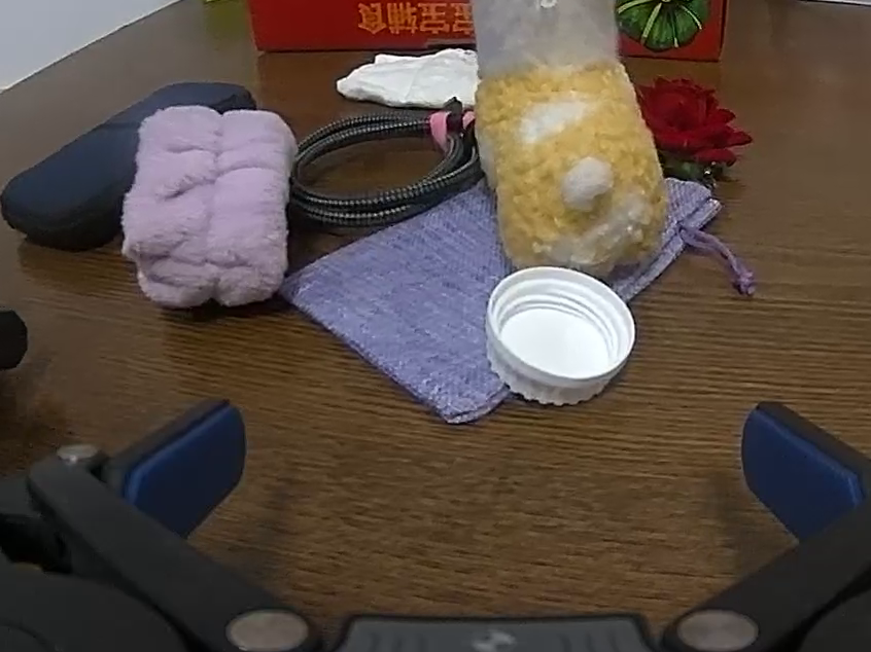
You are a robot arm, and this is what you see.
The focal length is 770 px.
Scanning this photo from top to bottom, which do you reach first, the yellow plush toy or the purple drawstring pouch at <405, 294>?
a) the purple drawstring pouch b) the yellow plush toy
b
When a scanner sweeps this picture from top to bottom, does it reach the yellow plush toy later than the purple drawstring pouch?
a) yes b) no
b
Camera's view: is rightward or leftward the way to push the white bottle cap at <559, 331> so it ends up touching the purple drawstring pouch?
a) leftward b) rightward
a
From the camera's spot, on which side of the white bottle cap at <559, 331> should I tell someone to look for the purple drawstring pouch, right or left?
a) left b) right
a
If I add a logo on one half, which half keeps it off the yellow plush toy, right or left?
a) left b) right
a
